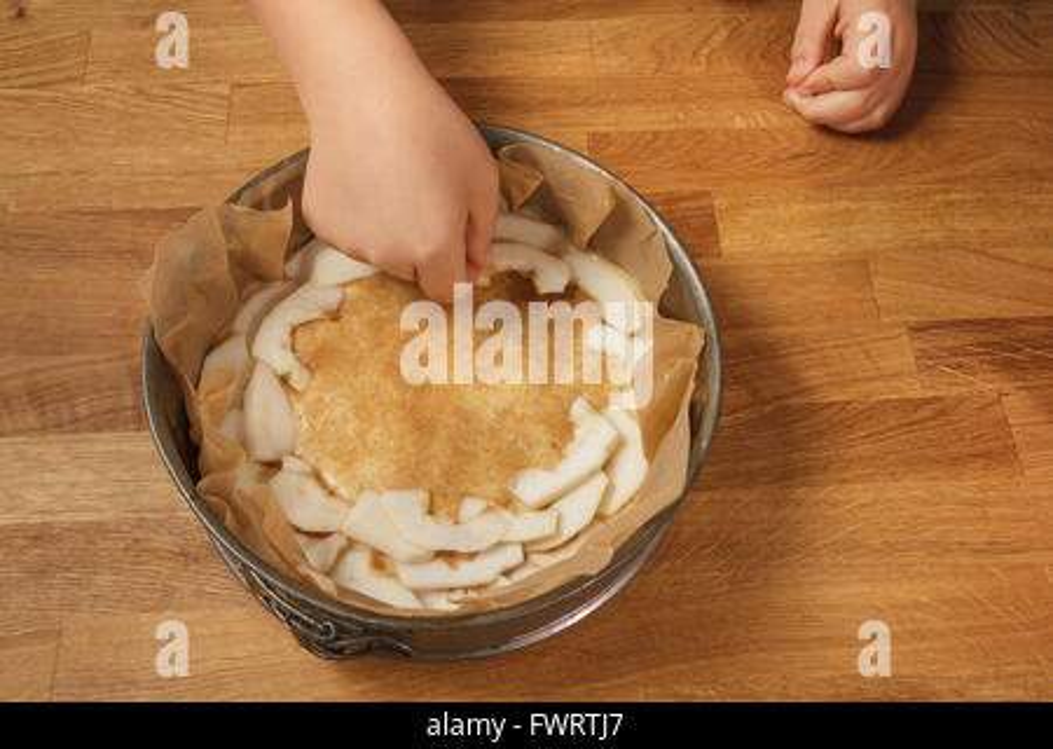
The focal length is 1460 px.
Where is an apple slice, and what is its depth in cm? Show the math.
Location: (459, 569)
Edges: (401, 579), (520, 558)
Span in the image = √((520 - 401)² + (579 - 558)²) = 121 px
Real span ≈ 5.6 cm
Depth = focal length × real span / span in the image = 1460 × 5.6 / 121 = 67.6 cm
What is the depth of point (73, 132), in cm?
82.7
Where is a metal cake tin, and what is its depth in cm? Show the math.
Location: (445, 630)
Edges: (235, 574), (717, 392)
Span in the image = √((717 - 235)² + (574 - 392)²) = 515 px
Real span ≈ 23.2 cm
Depth = focal length × real span / span in the image = 1460 × 23.2 / 515 = 65.8 cm
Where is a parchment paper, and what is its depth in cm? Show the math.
Location: (258, 256)
Edges: (155, 335), (693, 363)
Span in the image = √((693 - 155)² + (363 - 335)²) = 539 px
Real span ≈ 25.9 cm
Depth = focal length × real span / span in the image = 1460 × 25.9 / 539 = 70.2 cm
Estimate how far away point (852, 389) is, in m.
0.762
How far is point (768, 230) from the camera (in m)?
0.807
